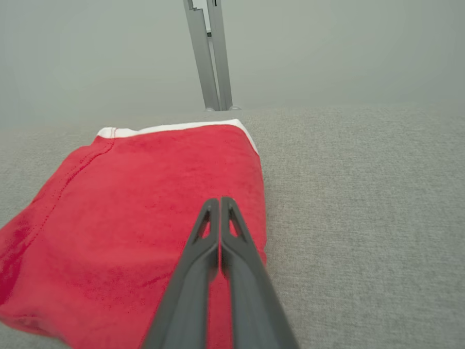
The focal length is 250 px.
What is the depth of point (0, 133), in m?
0.481
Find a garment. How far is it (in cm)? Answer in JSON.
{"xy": [65, 276], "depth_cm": 12.6}
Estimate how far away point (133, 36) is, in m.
0.614
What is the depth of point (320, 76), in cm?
57.3
